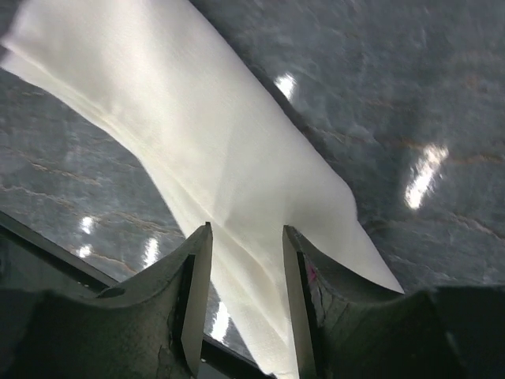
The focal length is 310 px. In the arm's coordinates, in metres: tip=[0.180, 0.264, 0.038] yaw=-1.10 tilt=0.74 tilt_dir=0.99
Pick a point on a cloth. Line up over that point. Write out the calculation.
Cloth: pixel (143, 67)
Going straight down, the gripper lands at: (255, 226)
Error right in the image ≈ -0.050 m
Error up in the image ≈ 0.078 m
Image right, in the arm's axes = (cos(yaw), sin(yaw)) = (cos(-1.10), sin(-1.10)) = (0.454, -0.891)
Image up, in the arm's axes = (-sin(yaw), cos(yaw)) = (0.891, 0.454)
Move = error right · image right + error up · image up = -0.050 · (0.454, -0.891) + 0.078 · (0.891, 0.454) = (0.047, 0.080) m
Goal = tip + move = (0.180, 0.264) + (0.047, 0.080) = (0.227, 0.344) m
Distance to move = √(0.047² + 0.080²) = 0.093 m
Lined up to begin with (within 0.02 m)? 0.093 ≥ 0.02, so no
